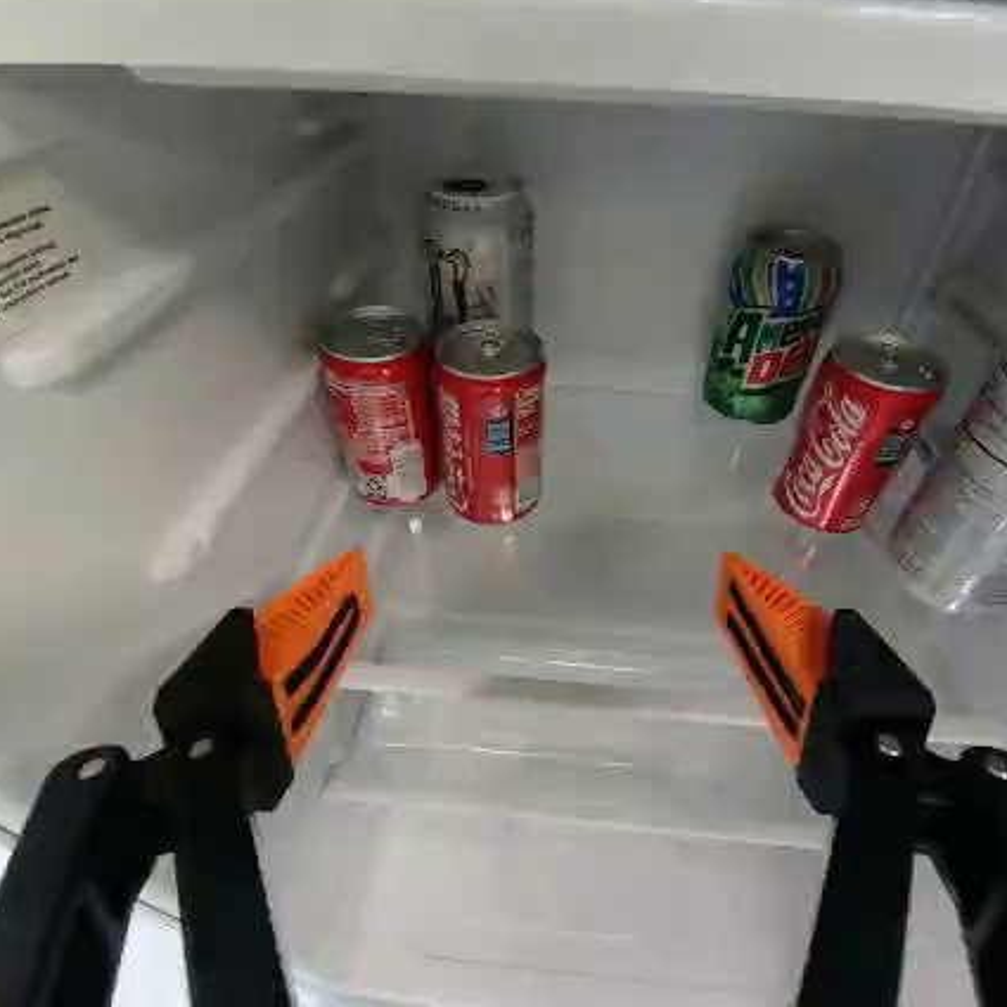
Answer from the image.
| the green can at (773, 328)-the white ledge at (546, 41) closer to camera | white ledge |
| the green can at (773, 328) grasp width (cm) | 6.4 |
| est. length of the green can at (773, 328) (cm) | 12.5 |
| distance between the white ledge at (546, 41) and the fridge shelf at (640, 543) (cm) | 33.6 |
